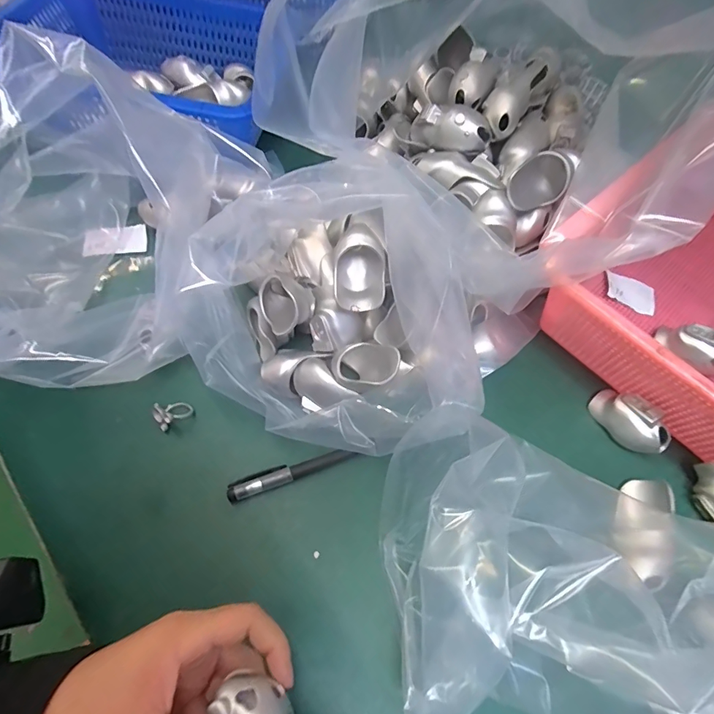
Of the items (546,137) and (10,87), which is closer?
(10,87)

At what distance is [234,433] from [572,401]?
0.28 m

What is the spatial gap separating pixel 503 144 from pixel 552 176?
7.1cm

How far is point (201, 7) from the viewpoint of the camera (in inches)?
18.47

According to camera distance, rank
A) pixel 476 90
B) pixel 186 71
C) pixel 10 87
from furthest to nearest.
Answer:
pixel 186 71, pixel 476 90, pixel 10 87

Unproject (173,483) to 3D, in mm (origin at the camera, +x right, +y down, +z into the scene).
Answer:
(-129, 89, 299)

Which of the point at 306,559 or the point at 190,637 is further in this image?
the point at 306,559

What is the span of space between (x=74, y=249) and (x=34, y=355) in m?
0.16

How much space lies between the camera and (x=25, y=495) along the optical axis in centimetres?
28.5

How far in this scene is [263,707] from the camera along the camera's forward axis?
0.18 meters

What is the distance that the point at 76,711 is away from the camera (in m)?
0.17

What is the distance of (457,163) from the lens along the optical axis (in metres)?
0.36

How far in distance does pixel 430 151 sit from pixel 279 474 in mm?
312

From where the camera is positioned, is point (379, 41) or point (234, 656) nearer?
point (234, 656)

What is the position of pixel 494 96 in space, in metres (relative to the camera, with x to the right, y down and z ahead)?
(0.126, -0.239, 0.392)

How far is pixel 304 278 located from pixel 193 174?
0.11 m

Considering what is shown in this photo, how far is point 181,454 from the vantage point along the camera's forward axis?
0.31 m

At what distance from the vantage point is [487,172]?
1.206ft

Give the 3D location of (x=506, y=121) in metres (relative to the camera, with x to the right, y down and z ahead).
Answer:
(0.135, -0.212, 0.384)

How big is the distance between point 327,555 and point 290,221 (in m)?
0.23

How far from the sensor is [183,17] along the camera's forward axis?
0.47 metres

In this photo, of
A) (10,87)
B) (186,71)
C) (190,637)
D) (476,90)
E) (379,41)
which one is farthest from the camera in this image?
(186,71)

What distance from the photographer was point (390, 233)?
0.871ft
